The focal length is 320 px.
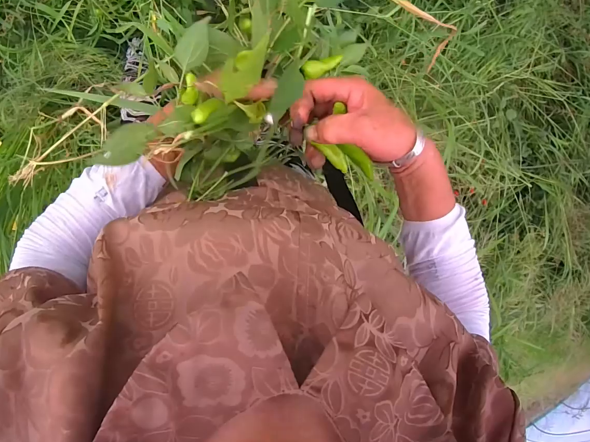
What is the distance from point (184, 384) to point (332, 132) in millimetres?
209

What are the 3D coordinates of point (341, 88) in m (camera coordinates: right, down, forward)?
(0.043, -0.109, 0.251)

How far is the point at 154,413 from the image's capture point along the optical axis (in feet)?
0.333

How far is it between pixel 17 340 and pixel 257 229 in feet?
0.466

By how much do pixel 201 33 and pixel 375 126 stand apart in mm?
161

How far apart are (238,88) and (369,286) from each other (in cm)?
17.2

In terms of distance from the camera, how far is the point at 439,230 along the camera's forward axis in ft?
0.926

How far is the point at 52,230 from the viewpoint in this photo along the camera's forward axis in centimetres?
23.7

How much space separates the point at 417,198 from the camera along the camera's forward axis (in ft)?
0.948

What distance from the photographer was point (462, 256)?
11.49 inches

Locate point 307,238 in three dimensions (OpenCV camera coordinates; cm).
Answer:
(0.7, 1.0, 18.2)

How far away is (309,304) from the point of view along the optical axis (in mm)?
173

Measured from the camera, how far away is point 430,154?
0.261m

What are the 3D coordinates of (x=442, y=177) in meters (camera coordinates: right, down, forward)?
(0.137, -0.035, 0.271)

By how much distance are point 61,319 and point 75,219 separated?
0.556 feet

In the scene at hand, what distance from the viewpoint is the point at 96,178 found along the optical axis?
0.259m

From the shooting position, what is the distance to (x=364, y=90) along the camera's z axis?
250mm
